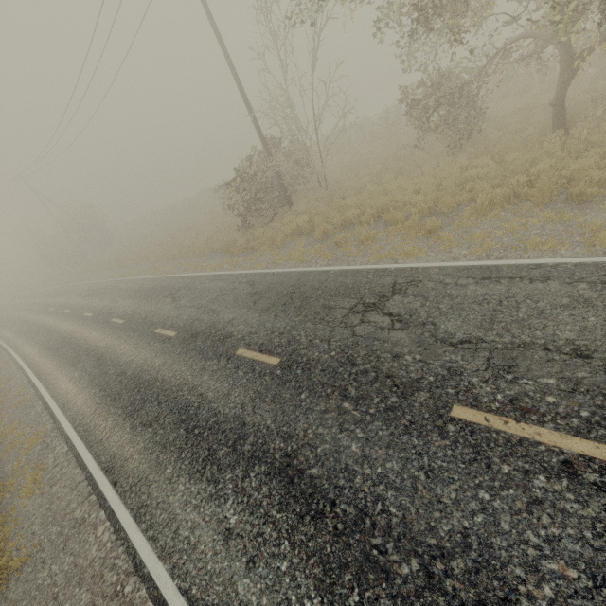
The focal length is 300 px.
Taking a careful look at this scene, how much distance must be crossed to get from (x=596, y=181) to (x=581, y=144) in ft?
8.65

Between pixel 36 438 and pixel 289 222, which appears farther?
pixel 289 222

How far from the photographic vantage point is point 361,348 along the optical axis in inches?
226

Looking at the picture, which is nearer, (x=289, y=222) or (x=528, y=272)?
(x=528, y=272)

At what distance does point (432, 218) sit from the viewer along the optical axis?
8.88 meters

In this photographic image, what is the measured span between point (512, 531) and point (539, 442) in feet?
3.29

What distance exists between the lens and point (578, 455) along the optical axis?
3154mm

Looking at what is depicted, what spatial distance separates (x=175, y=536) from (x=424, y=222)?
9.32m

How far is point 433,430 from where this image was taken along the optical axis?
3.99 metres

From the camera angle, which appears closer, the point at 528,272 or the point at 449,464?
the point at 449,464

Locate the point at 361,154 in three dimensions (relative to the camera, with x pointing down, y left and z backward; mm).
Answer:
(-8895, -3495, -18188)

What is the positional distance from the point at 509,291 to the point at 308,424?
421 cm

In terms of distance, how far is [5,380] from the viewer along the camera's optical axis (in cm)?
1478

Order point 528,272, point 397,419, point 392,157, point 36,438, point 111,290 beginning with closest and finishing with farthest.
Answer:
point 397,419
point 528,272
point 36,438
point 392,157
point 111,290

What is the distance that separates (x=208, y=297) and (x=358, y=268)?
5.83 metres

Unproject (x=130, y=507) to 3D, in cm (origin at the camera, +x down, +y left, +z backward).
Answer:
(358, 303, -531)

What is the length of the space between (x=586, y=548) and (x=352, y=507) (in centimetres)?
218

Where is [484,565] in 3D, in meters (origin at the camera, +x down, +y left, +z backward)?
(2.47, -1.70, -2.84)

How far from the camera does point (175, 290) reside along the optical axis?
45.1ft

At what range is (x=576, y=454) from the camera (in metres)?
3.17

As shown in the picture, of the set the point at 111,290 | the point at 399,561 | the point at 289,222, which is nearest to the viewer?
the point at 399,561

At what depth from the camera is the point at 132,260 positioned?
25281 mm
